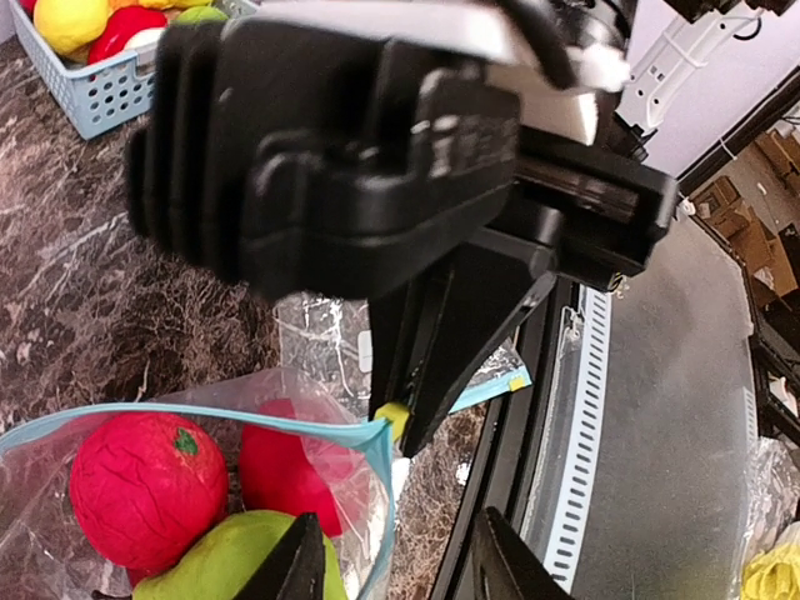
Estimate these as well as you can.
How far ahead, along the approach direction, is the red round toy fruit near (148, 481) from the gripper fingers? Answer in metres. 0.029
How far ahead, along the approach direction, is the yellow toy lemon near (68, 24) from the gripper fingers? Answer in metres. 0.260
How far ahead, along the approach direction, is the blue basket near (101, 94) from the gripper fingers? Answer in metres. 0.262
How far ahead, along the approach direction, is the green pear near (220, 563) from the gripper fingers? Answer in metres. 0.008
Looking at the image, how far left or right of the fingertips is the blue basket? Answer in metres. Use signs: + is right. -0.249
Before grasping the green pear near (220, 563), what lateral and vertical alignment move is needed? Answer in metres. Use signs: + is right and up. [-0.058, -0.039]
